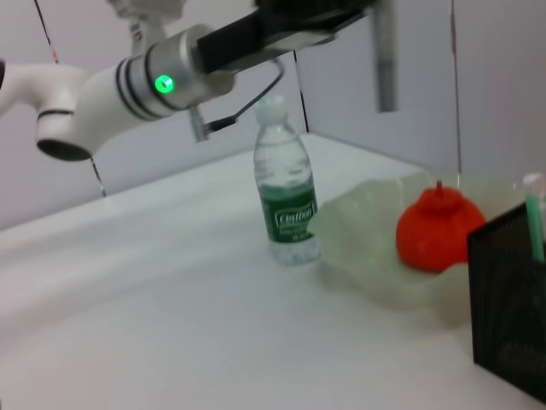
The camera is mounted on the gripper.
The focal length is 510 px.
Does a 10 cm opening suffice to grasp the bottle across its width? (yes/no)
Yes
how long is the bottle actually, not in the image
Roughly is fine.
About 18 cm
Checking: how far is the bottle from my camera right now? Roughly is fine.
About 52 cm
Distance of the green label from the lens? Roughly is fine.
About 53 cm
